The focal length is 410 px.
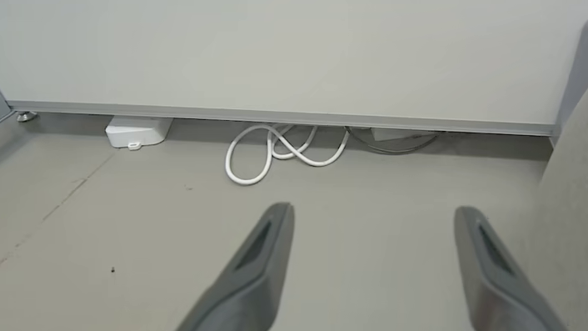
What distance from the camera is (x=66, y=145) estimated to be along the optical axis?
0.833 m

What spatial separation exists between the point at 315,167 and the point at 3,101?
0.570 meters

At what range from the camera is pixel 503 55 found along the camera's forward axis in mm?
510

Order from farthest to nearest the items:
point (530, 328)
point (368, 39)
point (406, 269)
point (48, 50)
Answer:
point (48, 50), point (368, 39), point (406, 269), point (530, 328)

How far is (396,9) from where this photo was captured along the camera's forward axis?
20.46 inches

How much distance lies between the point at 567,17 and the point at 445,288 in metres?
0.367

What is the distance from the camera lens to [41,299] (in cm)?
54.9

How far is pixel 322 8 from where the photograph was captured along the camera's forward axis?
0.550 meters

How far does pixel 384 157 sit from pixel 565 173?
16.16 inches

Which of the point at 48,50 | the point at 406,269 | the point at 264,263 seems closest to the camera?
the point at 264,263

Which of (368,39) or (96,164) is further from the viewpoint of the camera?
(96,164)

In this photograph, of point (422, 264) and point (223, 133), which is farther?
point (223, 133)

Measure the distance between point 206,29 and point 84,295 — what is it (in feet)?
1.252

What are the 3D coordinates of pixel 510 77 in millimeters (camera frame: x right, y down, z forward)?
(294, -123, 525)

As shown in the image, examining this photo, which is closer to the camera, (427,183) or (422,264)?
(422,264)

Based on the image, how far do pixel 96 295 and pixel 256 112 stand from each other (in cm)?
33.6

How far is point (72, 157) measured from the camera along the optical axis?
0.794 metres

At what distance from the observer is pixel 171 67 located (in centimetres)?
67.9

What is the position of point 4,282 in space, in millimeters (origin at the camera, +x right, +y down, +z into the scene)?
(-368, 152, 583)

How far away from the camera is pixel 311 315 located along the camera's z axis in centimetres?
46.3

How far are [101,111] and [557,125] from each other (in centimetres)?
74.2

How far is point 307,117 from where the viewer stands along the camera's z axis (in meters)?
0.663

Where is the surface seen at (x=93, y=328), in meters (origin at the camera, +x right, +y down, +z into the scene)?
(-0.226, 0.187, 0.501)
